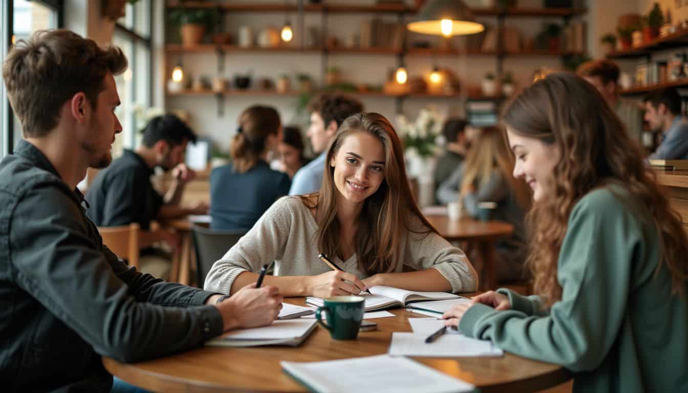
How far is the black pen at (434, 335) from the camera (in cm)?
136.8
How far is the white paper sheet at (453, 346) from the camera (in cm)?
129.5
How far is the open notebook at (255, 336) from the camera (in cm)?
132.5
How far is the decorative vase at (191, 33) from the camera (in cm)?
673.8
